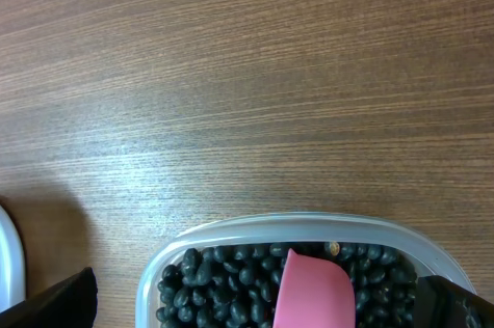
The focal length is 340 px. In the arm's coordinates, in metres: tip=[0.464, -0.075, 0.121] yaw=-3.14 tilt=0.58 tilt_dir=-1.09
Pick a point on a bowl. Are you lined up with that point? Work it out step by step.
Bowl: pixel (292, 226)
Spot straight below the gripper: (304, 251)
Gap right in the picture ~ -0.004 m
Gap up in the picture ~ 0.013 m
Picture right, in the arm's axes = (cos(yaw), sin(yaw)) = (cos(-3.14), sin(-3.14)) = (-1.000, -0.002)
Picture up, in the arm's axes = (-sin(yaw), cos(yaw)) = (0.002, -1.000)
Move = gap right * picture right + gap up * picture up = -0.004 * (-1.000, -0.002) + 0.013 * (0.002, -1.000) = (0.004, -0.013) m
Target = tip + move = (0.464, -0.075) + (0.004, -0.013) = (0.468, -0.088) m
Length of the move = sqrt(0.004**2 + (-0.013)**2) = 0.014 m
Lined up (within 0.02 m)? 0.014 < 0.02, so yes
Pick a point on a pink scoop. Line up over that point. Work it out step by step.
Pink scoop: pixel (313, 322)
Spot straight below the gripper: (304, 251)
Gap right in the picture ~ 0.007 m
Gap up in the picture ~ -0.026 m
Picture right, in the arm's axes = (cos(yaw), sin(yaw)) = (cos(-3.14), sin(-3.14)) = (-1.000, -0.002)
Picture up, in the arm's axes = (-sin(yaw), cos(yaw)) = (0.002, -1.000)
Move = gap right * picture right + gap up * picture up = 0.007 * (-1.000, -0.002) + (-0.026) * (0.002, -1.000) = (-0.007, 0.026) m
Target = tip + move = (0.464, -0.075) + (-0.007, 0.026) = (0.457, -0.049) m
Length of the move = sqrt((-0.007)**2 + 0.026**2) = 0.027 m
Lined up to begin with (within 0.02 m)? 0.027 >= 0.02, so no
